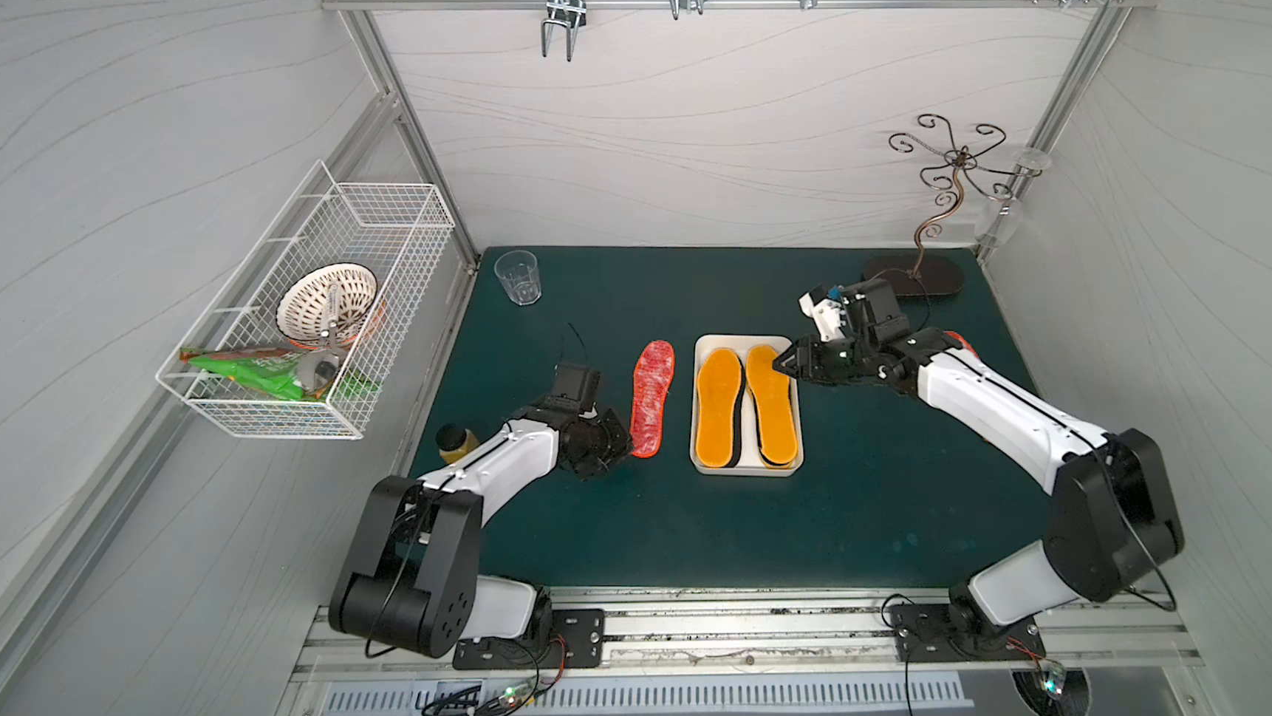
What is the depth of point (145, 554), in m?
0.537
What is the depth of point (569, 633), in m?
0.751
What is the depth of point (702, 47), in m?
0.927
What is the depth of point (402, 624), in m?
0.420
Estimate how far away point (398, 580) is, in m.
0.419
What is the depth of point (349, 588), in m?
0.432
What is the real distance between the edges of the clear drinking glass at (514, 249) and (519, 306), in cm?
12.0
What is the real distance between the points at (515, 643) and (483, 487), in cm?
27.8
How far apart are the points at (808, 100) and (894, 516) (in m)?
0.740
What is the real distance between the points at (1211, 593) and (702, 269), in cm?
92.7
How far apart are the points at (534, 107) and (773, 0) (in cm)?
47.4
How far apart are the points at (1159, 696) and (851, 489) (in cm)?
45.9
